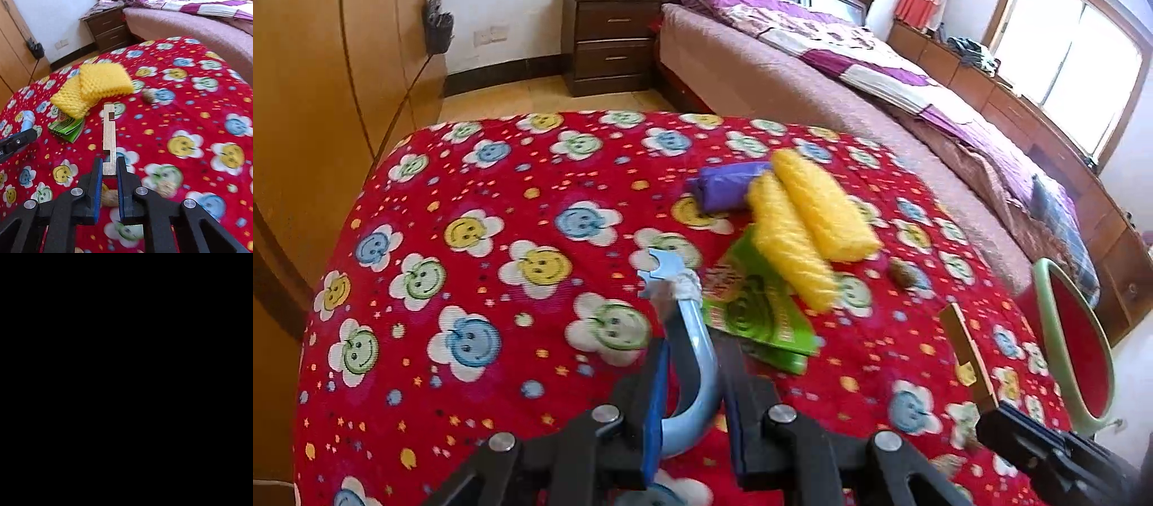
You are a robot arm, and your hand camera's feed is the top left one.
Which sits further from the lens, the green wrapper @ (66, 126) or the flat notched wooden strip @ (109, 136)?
the green wrapper
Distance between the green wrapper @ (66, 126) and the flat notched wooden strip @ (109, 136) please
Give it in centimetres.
10.2 cm
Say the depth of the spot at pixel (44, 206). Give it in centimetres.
6.2 cm
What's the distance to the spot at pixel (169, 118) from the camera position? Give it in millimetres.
185 mm
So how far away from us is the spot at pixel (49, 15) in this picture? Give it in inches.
51.0 in
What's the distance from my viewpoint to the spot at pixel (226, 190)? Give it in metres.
0.114 m
